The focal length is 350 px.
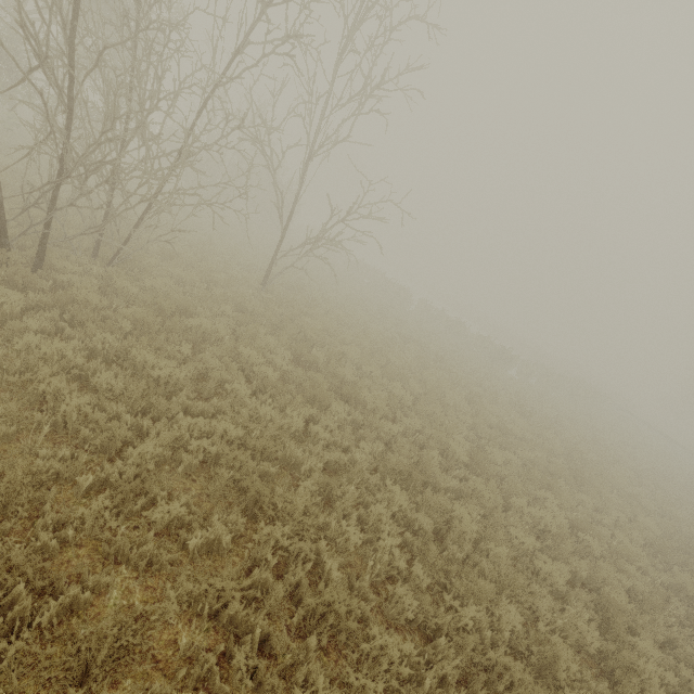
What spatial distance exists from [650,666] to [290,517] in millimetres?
6181

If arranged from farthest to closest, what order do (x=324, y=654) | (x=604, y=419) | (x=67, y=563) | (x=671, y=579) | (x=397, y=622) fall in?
(x=604, y=419)
(x=671, y=579)
(x=397, y=622)
(x=324, y=654)
(x=67, y=563)

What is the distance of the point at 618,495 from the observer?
13.5 m

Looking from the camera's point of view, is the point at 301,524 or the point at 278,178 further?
the point at 278,178

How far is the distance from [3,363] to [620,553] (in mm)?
13446

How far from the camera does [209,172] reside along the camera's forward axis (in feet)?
85.7

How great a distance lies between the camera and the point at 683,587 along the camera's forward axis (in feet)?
28.3

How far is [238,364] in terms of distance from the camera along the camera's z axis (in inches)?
318

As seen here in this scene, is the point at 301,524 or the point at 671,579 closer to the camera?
the point at 301,524

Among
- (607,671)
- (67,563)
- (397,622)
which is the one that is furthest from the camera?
(607,671)

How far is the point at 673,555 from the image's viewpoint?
32.0ft

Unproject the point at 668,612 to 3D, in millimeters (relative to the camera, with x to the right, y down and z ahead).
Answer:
(6971, 5748, 7523)

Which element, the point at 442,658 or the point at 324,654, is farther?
the point at 442,658

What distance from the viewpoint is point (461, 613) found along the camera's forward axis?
4680mm

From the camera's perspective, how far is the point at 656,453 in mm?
23422

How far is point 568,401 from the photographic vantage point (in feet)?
84.1

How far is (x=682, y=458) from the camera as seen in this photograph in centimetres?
3044

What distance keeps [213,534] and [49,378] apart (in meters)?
3.18

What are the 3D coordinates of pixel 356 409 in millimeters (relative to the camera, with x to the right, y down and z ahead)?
(244, 1648, 9172)

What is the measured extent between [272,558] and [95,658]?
193 cm

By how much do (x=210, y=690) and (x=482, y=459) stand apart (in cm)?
836

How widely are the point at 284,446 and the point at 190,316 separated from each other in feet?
17.1
